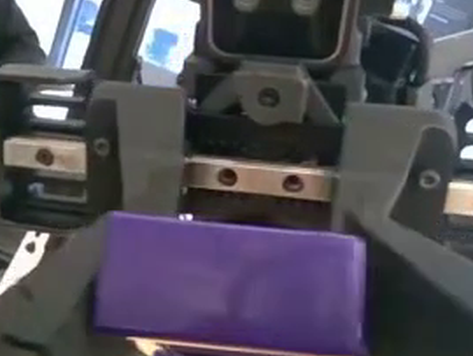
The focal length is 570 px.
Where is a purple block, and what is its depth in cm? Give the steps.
Location: (205, 284)
Endpoints: (97, 283), (363, 308)
Span in the image = √((363 − 97)² + (308 − 283)²) = 267 px
Physical span ≈ 3.6 cm
Depth = focal length × physical span ÷ span in the image = 570 × 3.6 ÷ 267 = 7.7 cm
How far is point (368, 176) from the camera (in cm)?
15.1
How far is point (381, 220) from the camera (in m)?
0.10
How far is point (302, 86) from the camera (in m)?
0.17
